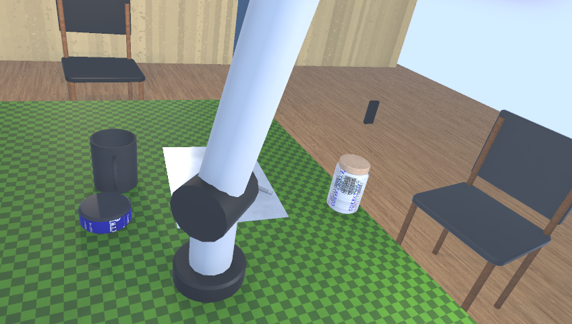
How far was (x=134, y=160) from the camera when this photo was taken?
73.4 centimetres

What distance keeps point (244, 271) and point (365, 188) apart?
6.609 ft

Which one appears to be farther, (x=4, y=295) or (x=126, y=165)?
(x=126, y=165)

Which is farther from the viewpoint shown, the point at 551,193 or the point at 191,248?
the point at 551,193

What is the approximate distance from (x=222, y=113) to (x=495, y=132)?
1.596m

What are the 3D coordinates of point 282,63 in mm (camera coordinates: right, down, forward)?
(-3, -103, 386)

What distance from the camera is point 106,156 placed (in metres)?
0.690

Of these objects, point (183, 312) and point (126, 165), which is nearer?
point (183, 312)

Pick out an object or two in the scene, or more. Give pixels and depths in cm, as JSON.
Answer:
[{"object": "can", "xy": [105, 212], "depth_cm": 63.1}, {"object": "jar", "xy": [348, 183], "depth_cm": 76.7}, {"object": "mug", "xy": [114, 160], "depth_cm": 67.7}]

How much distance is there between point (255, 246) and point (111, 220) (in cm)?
25.3

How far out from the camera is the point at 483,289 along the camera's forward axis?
6.057 feet

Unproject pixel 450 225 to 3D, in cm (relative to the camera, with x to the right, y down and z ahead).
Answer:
(66.0, 25.5, 146.6)

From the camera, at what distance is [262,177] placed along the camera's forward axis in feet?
2.894

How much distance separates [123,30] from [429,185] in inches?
94.59

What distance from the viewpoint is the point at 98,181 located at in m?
0.722

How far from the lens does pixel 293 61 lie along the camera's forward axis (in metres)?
0.398

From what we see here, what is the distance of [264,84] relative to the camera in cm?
39.4

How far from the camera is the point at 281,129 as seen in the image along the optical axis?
3.740ft
